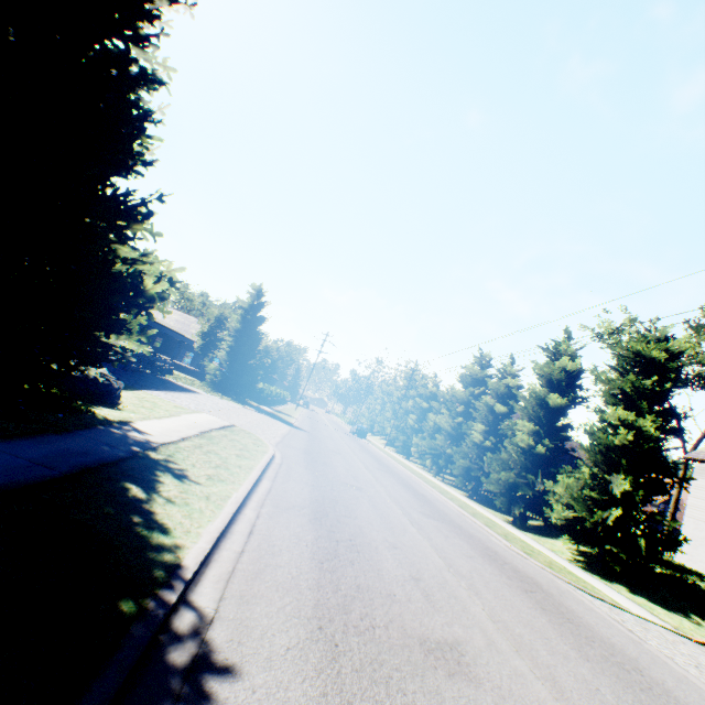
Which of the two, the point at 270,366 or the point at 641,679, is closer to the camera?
the point at 641,679

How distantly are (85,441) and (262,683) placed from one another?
515 centimetres

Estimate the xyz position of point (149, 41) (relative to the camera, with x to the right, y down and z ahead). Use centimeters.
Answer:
(-499, -763, 865)

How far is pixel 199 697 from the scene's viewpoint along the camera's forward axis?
2424 millimetres

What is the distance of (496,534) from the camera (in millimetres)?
13203

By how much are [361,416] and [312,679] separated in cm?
7111

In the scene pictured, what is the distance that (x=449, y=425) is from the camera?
31000 mm

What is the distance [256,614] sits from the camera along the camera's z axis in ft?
11.5

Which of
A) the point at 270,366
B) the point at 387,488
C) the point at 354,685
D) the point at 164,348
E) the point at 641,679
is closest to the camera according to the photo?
the point at 354,685

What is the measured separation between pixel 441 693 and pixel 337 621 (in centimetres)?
118

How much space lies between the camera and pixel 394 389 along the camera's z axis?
58.8 meters

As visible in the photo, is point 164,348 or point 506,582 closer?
point 506,582

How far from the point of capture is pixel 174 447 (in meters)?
7.69

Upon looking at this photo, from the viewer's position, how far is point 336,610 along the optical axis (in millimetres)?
4129

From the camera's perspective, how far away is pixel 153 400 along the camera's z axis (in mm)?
13266

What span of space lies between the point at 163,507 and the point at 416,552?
5.28 meters

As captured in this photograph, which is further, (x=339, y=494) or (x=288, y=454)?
(x=288, y=454)

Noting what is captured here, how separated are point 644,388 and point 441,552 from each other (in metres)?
12.5

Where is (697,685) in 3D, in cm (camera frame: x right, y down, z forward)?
(614, 593, 627)

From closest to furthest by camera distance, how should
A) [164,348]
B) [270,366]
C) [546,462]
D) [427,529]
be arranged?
[427,529] → [546,462] → [270,366] → [164,348]

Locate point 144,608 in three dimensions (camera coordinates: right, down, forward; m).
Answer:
(-1.68, 2.07, 2.85)

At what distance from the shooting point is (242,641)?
3.09m

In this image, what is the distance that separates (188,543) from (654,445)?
16273 mm
